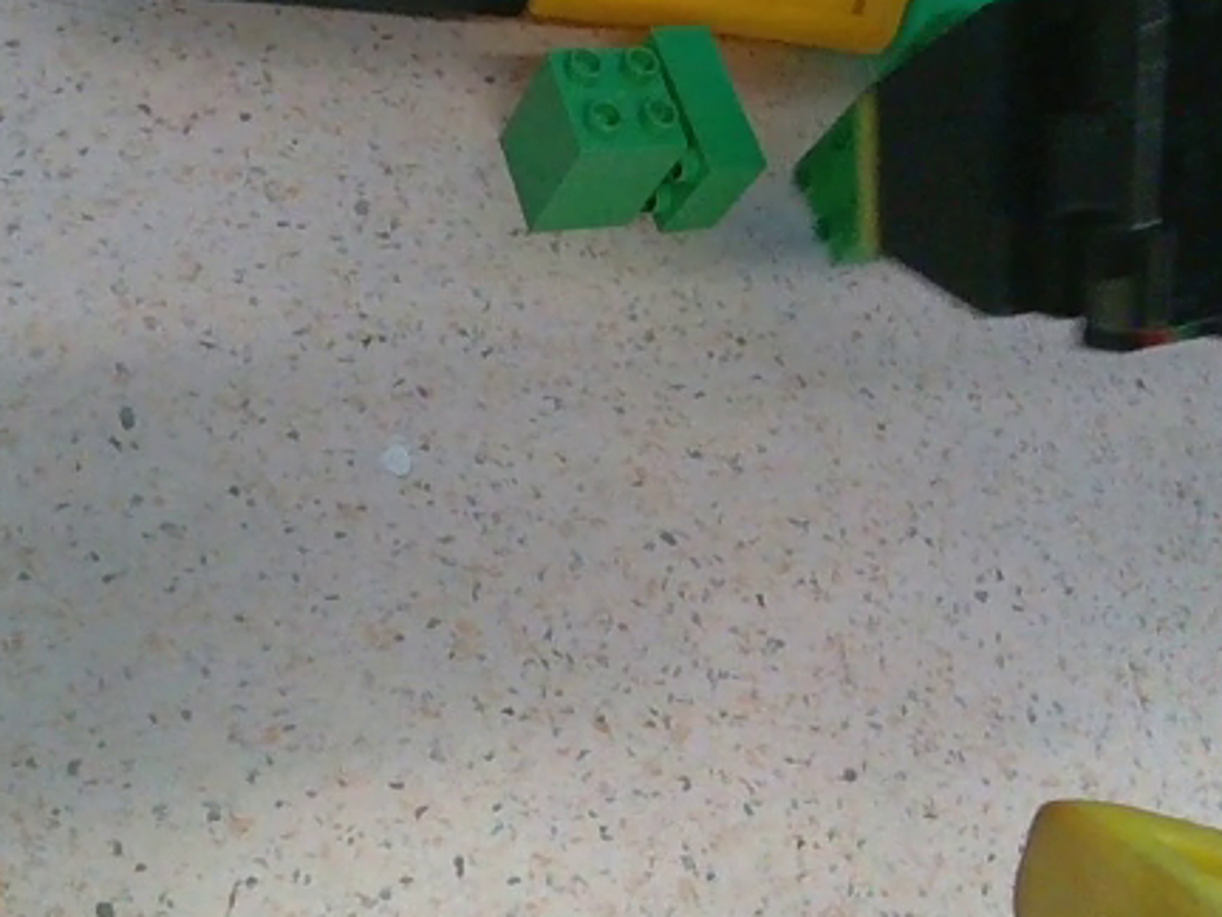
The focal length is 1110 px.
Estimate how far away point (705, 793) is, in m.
0.262
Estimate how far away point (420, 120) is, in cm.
30.8
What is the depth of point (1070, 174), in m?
0.191
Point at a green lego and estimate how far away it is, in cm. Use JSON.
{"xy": [592, 137], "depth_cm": 27.8}
